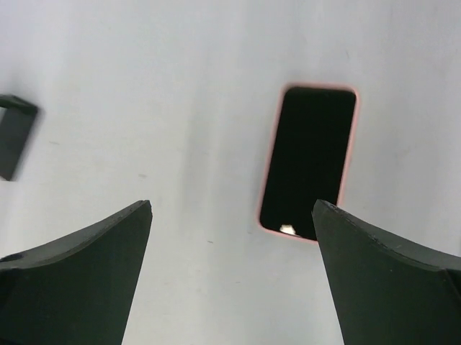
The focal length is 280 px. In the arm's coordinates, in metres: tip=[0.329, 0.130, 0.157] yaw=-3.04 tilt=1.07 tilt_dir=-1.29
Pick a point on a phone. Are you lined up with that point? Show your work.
Phone: at (311, 150)
Spot straight below the gripper: (276, 211)
Error right in the image ≈ 0.037 m
Error up in the image ≈ 0.058 m
Image right, in the arm's axes = (cos(yaw), sin(yaw)) = (cos(-3.04), sin(-3.04)) = (-0.995, -0.101)
Image up, in the arm's axes = (-sin(yaw), cos(yaw)) = (0.101, -0.995)
Move = error right × image right + error up × image up = 0.037 × (-0.995, -0.101) + 0.058 × (0.101, -0.995) = (-0.031, -0.061) m
New position = tip + move = (0.329, 0.130) + (-0.031, -0.061) = (0.298, 0.069) m
Length of the move = √((-0.031)² + (-0.061)²) = 0.068 m
Lined up (within 0.02 m)? 0.068 ≥ 0.02, so no
